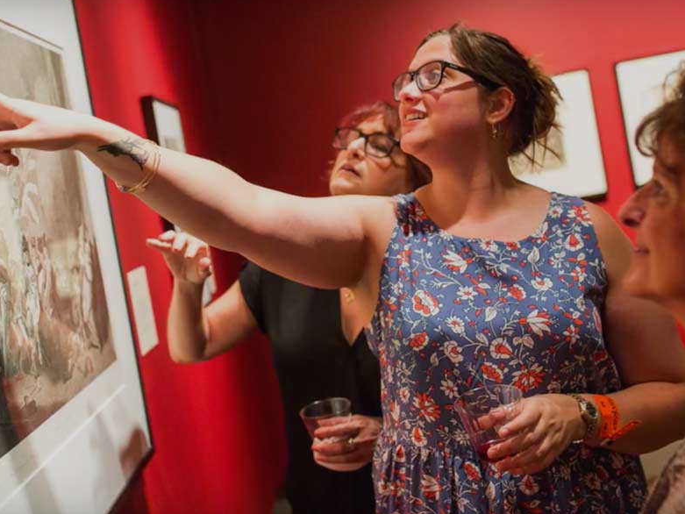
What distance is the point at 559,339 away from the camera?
1.47 metres

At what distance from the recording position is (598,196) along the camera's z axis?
461cm

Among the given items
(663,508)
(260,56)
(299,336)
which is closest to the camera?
(663,508)

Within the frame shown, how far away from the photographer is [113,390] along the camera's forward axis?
1711 millimetres

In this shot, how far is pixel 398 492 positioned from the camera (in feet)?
5.24

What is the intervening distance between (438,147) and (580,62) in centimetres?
334

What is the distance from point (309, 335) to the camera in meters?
2.11

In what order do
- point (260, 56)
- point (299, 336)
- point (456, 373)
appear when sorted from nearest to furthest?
point (456, 373) → point (299, 336) → point (260, 56)

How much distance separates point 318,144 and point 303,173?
19 cm

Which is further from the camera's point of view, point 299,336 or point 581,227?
point 299,336

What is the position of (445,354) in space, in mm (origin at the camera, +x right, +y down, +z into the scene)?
(196, 186, 1468)

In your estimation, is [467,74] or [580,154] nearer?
[467,74]

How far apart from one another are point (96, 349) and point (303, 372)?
663 mm

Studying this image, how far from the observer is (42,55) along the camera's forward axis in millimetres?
1576

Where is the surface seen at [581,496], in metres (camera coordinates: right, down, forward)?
(0.46, 0.47, 1.52)

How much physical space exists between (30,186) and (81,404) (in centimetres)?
45

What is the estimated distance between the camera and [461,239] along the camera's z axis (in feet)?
5.12

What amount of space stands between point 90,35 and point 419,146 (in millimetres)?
1059

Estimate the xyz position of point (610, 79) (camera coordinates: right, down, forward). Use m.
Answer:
(1.56, -1.04, 4.58)

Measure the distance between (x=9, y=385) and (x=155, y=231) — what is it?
4.34 ft

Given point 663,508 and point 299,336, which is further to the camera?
point 299,336

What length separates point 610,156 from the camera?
461cm

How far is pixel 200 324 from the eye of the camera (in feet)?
6.71
